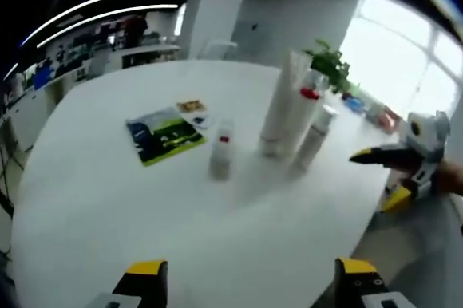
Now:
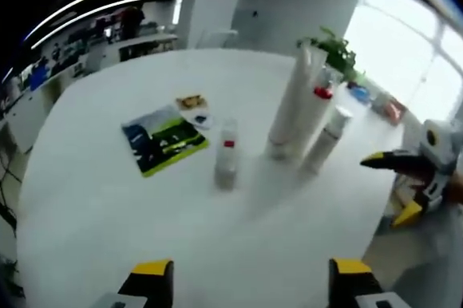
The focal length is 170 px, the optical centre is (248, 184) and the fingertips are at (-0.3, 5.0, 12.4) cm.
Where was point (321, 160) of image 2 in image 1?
[310, 157]
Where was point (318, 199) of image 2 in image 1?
[308, 192]
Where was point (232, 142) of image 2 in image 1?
[227, 138]
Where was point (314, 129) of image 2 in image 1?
[303, 128]
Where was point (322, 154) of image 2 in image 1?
[311, 151]
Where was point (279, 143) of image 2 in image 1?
[271, 139]
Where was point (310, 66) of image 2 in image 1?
[296, 68]
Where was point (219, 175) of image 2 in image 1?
[215, 164]
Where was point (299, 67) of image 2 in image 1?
[287, 69]
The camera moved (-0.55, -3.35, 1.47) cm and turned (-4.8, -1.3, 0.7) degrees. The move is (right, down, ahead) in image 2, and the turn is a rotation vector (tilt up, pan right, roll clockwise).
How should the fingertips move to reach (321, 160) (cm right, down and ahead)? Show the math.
Match in image 1: (310, 157)
Lens distortion: small
Corrected for the turn = (310, 157) rotated by (4.8, 1.3, -0.7) degrees = (315, 141)
Shift in y = 141 − 160 = -19 px
Pixels from centre = 141 − 184 = -43 px
Depth = (focal length × move down − pixels from centre × move ahead) ÷ shift = (170 × (-3.35) − (-43) × 1.47) ÷ (-19) = (-569.5 − (-63.21)) ÷ (-19) = -506.29 ÷ (-19) = 26.6 cm
Right of the camera ≈ 12.3 cm
Down from the camera ≈ -4.0 cm
From the fingertips = (right, down, depth) − fingertips = (12.3, -4.0, 26.6) − (-0.3, 5.0, 12.4) = (12.6, -9.0, 14.2) cm
Would closing now pinch that exact spot? no
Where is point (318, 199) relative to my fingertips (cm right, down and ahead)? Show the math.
Match in image 1: (308, 192)
Lens distortion: small
Corrected for the turn = (308, 192) rotated by (4.8, 1.3, -0.7) degrees = (312, 177)
Shift in y = 177 − 199 = -22 px
Pixels from centre = 177 − 184 = -7 px
Depth = (focal length × move down − pixels from centre × move ahead) ÷ shift = (170 × (-3.35) − (-7) × 1.47) ÷ (-22) = (-569.5 − (-10.29)) ÷ (-22) = -559.21 ÷ (-22) = 25.4 cm
Right of the camera ≈ 11.3 cm
Down from the camera ≈ 2.4 cm
From the fingertips = (right, down, depth) − fingertips = (11.3, 2.4, 25.4) − (-0.3, 5.0, 12.4) = (11.6, -2.6, 13.0) cm
Would closing now pinch that exact spot? no
